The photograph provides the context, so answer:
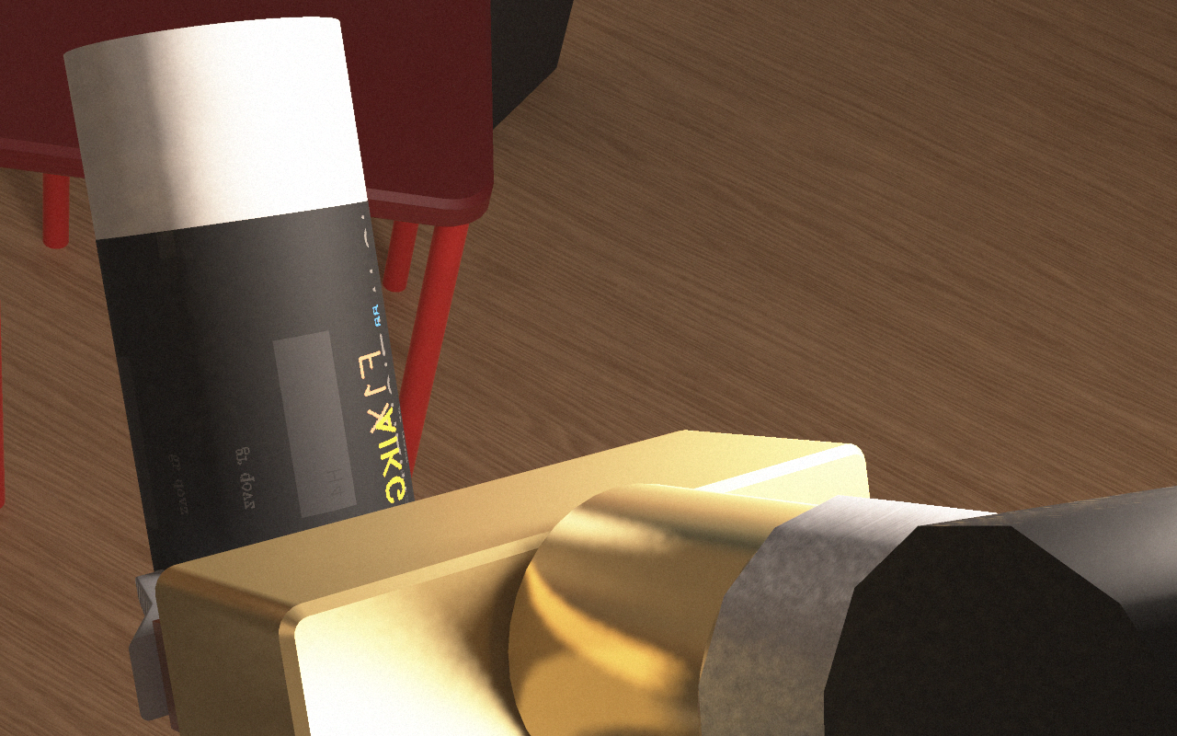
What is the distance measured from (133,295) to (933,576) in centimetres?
22.9

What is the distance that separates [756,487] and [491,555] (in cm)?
5.5

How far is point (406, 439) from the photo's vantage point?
1.602 meters

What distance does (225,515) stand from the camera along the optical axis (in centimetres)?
36.2

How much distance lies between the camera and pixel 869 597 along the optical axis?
190mm

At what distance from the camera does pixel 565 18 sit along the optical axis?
7.515 ft

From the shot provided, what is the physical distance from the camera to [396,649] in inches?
10.29

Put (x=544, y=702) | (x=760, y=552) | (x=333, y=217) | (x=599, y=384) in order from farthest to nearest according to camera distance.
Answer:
(x=599, y=384) → (x=333, y=217) → (x=544, y=702) → (x=760, y=552)

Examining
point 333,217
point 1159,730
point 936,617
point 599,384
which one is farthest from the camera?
point 599,384

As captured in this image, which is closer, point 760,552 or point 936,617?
point 936,617

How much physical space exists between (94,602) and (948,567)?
1.524 meters

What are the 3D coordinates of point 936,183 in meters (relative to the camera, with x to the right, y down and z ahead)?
(0.481, -0.255, 2.376)

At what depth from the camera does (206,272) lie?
355 millimetres

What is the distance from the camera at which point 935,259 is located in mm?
2254

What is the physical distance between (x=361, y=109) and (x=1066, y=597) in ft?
4.403

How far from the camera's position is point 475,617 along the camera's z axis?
0.884ft

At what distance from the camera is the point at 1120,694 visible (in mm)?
152

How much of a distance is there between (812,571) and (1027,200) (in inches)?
89.24

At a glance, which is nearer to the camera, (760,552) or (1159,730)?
(1159,730)

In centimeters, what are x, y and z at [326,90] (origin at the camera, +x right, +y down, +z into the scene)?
(-5.6, -5.9, 36.7)

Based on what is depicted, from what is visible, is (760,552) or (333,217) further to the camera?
(333,217)

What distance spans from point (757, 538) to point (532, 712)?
5.2 cm

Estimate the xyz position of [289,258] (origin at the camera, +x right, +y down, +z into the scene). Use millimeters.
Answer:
(-62, -23, 359)
